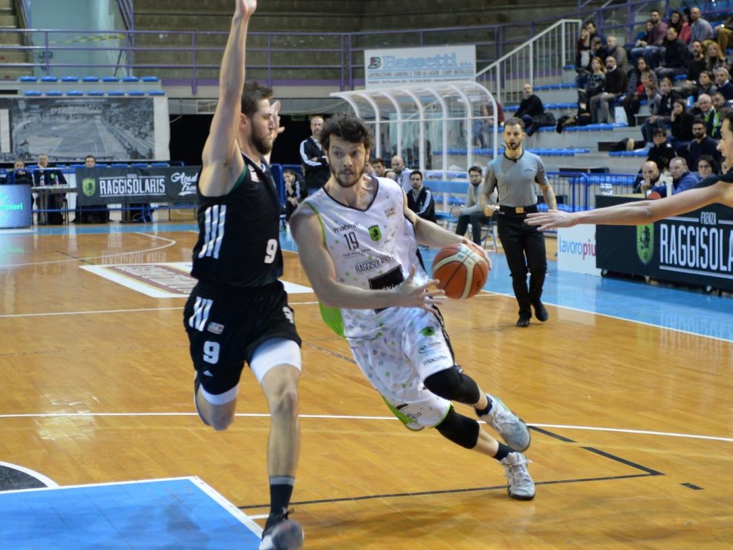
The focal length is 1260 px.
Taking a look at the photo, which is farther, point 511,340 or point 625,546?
point 511,340

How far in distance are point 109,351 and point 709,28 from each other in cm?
1476

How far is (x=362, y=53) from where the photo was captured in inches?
1307

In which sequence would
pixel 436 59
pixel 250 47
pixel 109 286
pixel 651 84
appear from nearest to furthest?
pixel 109 286 < pixel 651 84 < pixel 436 59 < pixel 250 47

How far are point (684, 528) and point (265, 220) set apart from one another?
2.37 m

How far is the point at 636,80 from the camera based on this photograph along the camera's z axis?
75.6ft

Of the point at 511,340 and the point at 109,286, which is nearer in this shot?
the point at 511,340

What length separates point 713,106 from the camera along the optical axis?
1803 centimetres

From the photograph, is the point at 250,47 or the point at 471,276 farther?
the point at 250,47

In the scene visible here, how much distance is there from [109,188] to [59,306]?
13.5 metres

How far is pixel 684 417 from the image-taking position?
26.8ft

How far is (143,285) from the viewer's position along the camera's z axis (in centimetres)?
1625

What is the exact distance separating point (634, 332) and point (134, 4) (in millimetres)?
24430

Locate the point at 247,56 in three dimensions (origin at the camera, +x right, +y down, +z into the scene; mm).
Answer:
(-3060, -5641, 32663)

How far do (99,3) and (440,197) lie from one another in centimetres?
1507

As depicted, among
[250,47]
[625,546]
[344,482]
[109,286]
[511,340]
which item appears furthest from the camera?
[250,47]

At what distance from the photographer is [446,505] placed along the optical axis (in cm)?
615

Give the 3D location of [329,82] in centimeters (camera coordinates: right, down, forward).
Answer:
(-95, -495, 3236)

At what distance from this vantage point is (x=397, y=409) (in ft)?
19.7

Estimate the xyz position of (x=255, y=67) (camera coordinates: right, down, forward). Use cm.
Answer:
(-281, -526, 3202)

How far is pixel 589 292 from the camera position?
15.2 m

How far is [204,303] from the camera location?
5.52m

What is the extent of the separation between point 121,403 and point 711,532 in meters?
4.63
